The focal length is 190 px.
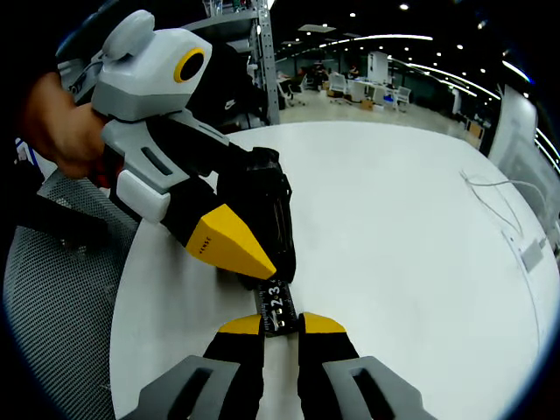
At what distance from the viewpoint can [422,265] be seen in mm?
132

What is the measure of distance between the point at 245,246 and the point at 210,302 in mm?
73

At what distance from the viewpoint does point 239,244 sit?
93 millimetres

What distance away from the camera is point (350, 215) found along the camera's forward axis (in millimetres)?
179

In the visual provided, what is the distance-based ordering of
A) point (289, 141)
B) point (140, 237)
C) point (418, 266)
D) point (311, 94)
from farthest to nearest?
1. point (311, 94)
2. point (289, 141)
3. point (140, 237)
4. point (418, 266)

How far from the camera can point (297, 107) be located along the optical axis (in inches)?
118.03

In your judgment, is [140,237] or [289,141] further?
[289,141]

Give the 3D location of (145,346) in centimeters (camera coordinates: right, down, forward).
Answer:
(-11.8, 10.6, 9.9)

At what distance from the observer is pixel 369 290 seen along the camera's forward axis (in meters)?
0.127

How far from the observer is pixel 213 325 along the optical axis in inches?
4.62

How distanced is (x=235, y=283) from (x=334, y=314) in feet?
0.271

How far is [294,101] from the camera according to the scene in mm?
3234

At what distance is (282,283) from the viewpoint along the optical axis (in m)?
0.129

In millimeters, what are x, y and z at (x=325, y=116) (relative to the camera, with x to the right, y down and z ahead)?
(682, -1666, 2525)

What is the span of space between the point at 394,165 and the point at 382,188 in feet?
0.257

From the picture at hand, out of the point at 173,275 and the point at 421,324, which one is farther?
the point at 173,275

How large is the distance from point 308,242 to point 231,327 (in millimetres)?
102

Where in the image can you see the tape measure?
[266, 202]
